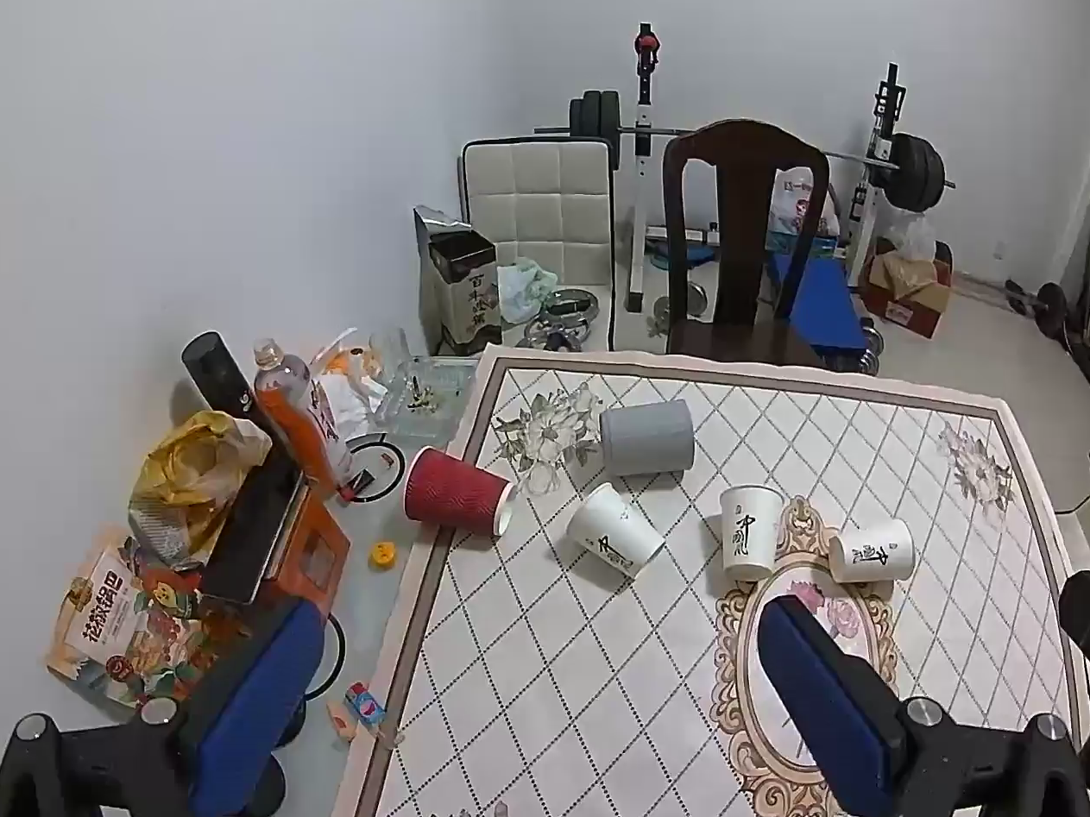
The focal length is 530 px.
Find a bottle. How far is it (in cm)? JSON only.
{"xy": [291, 398], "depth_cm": 54.8}
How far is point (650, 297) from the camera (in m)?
2.142
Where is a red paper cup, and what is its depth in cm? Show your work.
Location: (449, 491)
Edges: (407, 480), (510, 506)
Size in the image = √((510 − 407)² + (506 − 480)²) = 106 px
Physical size ≈ 11.8 cm
Depth = focal length × physical size / size in the image = 530 × 11.8 / 106 = 59.0 cm
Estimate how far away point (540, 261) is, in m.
1.450
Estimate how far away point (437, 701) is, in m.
0.487
